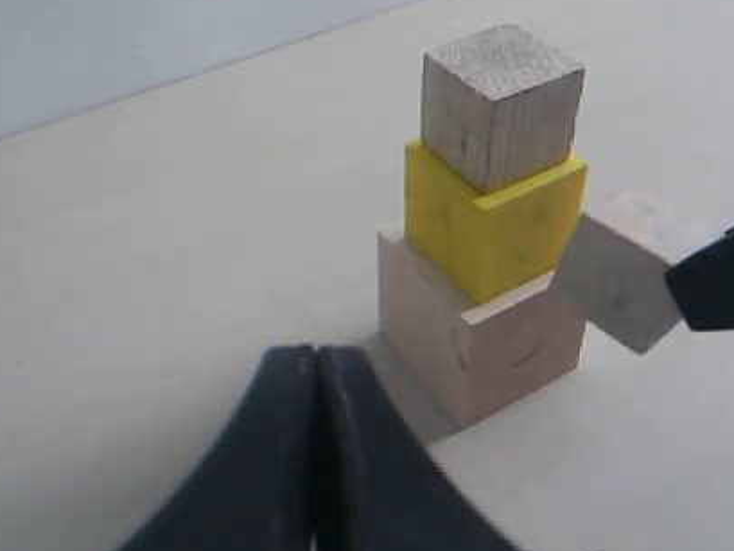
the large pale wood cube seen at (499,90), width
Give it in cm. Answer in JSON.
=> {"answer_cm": 6.1}
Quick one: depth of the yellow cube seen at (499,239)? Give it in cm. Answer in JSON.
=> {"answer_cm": 36.5}
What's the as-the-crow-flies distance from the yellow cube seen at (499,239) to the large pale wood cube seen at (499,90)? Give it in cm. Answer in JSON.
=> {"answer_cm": 6.7}
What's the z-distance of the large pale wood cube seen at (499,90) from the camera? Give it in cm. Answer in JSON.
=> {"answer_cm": 33.2}
